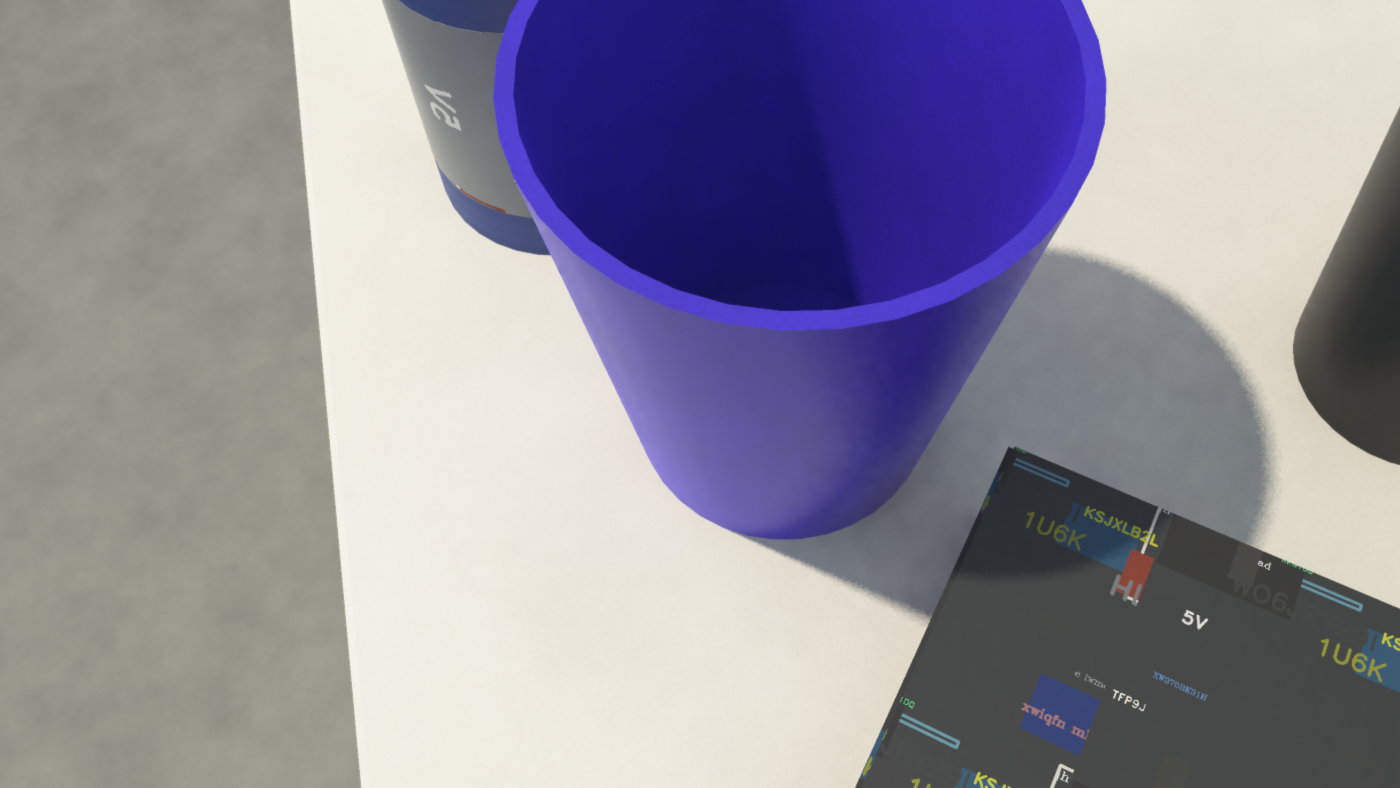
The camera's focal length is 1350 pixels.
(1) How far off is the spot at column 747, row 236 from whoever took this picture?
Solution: 29.2 cm.
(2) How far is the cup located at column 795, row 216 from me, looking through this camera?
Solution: 28.8 cm.
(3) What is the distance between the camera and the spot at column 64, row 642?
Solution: 91.0 cm.
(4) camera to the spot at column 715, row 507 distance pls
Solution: 27.0 cm.
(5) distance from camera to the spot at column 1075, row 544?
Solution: 24.3 cm.
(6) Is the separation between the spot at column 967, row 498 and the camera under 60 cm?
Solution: Yes.
